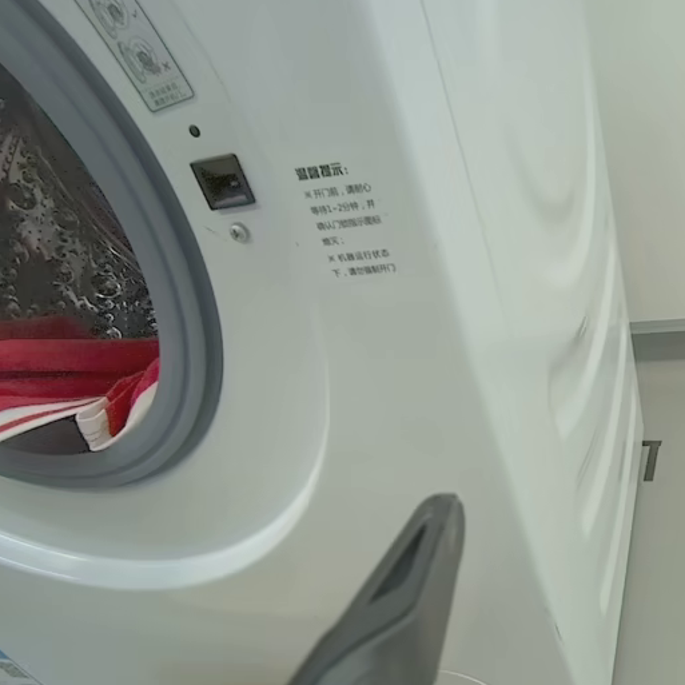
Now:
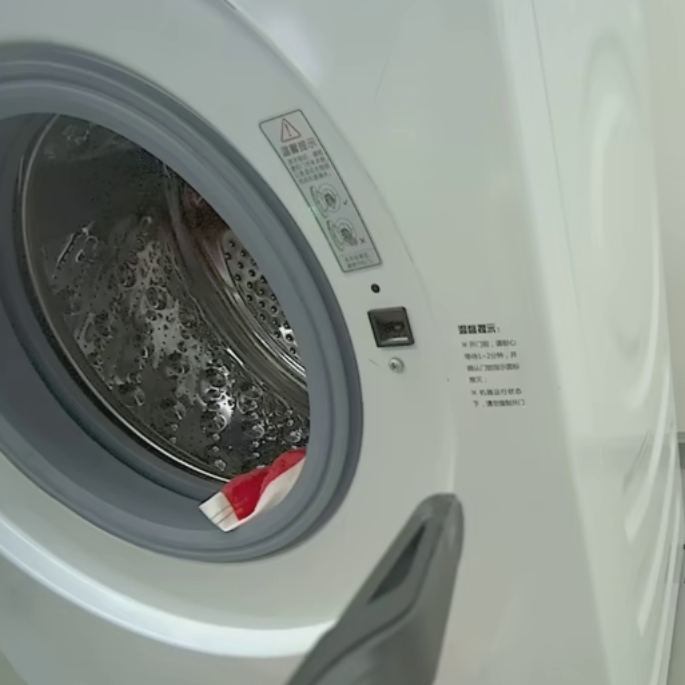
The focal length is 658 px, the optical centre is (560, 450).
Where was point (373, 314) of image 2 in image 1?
[198, 166]
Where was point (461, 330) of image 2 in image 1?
[300, 175]
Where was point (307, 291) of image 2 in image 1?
[114, 144]
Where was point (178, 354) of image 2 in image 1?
[49, 258]
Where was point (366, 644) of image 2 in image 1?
on the gripper
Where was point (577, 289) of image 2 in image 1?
[456, 120]
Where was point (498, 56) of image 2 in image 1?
out of view
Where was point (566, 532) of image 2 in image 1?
[471, 428]
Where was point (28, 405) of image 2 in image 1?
out of view
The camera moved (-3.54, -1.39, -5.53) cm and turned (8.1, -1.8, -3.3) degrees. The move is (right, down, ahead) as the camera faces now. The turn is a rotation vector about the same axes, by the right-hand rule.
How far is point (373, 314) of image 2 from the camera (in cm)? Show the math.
Same point in image 1: (198, 166)
Lens distortion: small
With the camera's turn undone = (198, 166) rotated by (-8.1, 1.8, 3.3) degrees = (255, 256)
Disparity in x = 255 − 373 = -118 px
Pixels from centre = 255 − 560 = -305 px
Depth = (focal length × move right − pixels from centre × move ahead) / disparity = (658 × (-3.54) − (-305) × (-5.53)) / (-118) = (-2329.32 − 1686.65) / (-118) = -4015.97 / (-118) = 34.0 cm
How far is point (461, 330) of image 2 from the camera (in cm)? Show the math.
Same point in image 1: (300, 175)
Lens distortion: small
With the camera's turn undone = (300, 175) rotated by (-8.1, 1.8, 3.3) degrees = (348, 268)
Disparity in x = 348 − 461 = -113 px
Pixels from centre = 348 − 560 = -212 px
Depth = (focal length × move right − pixels from centre × move ahead) / disparity = (658 × (-3.54) − (-212) × (-5.53)) / (-113) = (-2329.32 − 1172.36) / (-113) = -3501.68 / (-113) = 31.0 cm
